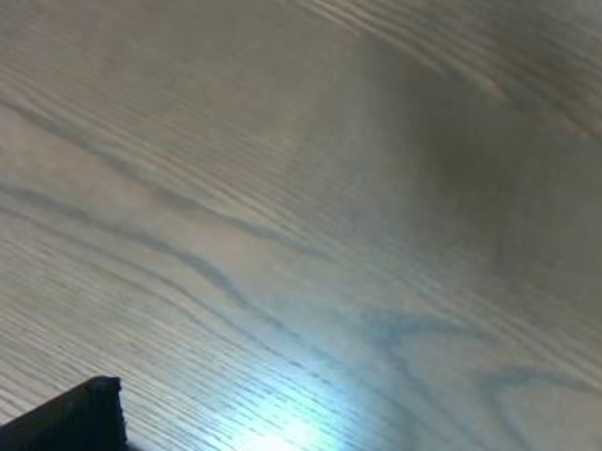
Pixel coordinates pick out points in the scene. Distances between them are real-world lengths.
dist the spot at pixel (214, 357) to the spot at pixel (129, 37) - 11.2 inches
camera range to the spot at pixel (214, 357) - 16.6 inches
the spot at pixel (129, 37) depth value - 18.6 inches
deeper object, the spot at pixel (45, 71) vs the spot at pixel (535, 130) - The spot at pixel (45, 71)
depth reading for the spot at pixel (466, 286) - 15.7 inches
